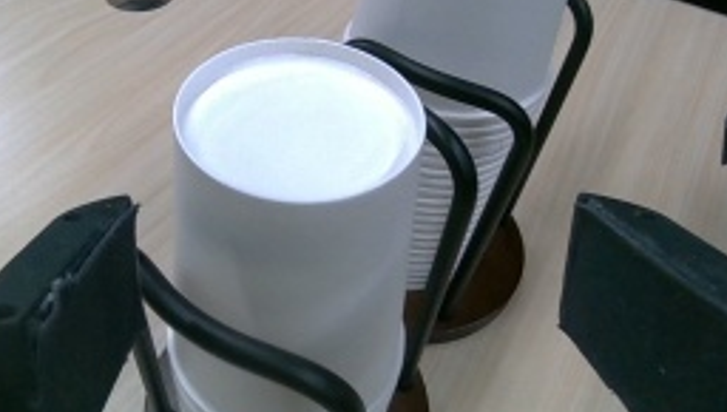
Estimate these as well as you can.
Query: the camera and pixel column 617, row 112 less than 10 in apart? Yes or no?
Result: no
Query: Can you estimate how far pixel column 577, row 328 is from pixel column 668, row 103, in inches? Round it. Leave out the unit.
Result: 14
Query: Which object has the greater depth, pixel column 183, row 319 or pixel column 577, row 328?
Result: pixel column 183, row 319
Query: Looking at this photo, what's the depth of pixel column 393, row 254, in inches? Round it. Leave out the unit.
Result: 6
